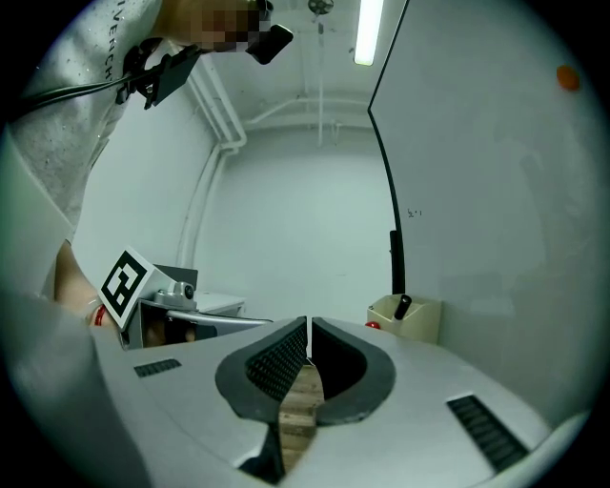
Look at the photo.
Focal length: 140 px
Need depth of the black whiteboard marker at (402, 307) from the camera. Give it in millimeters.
179 millimeters
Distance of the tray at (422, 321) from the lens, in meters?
0.182 meters
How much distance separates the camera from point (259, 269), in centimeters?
169.4 centimeters
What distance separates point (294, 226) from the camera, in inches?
70.3 inches
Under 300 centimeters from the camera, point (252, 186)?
Yes
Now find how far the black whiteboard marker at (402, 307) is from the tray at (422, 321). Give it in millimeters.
62 millimeters
